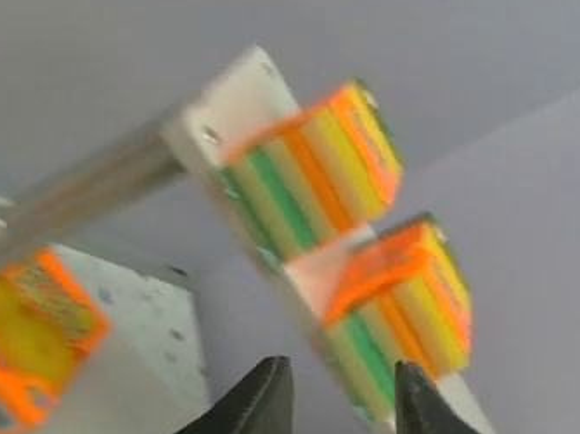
Q: What's the range from the camera to the surface at (122, 294)?
A: roughly 826 millimetres
Q: Give an estimate of the distance between the surface at (25, 267) and the surface at (122, 294).
A: roughly 269 millimetres
Q: What's the distance to the surface at (454, 218) from the camera position?
A: roughly 829 millimetres
